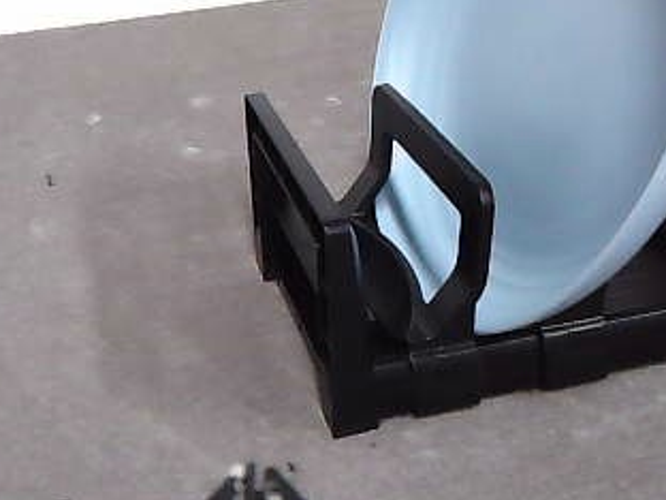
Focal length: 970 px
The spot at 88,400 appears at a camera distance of 34.1 cm.
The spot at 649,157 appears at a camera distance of 29.0 cm.
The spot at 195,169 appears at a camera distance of 50.9 cm.
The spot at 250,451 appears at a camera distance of 31.6 cm.
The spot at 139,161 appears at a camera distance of 52.1 cm.
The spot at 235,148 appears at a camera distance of 53.3 cm.
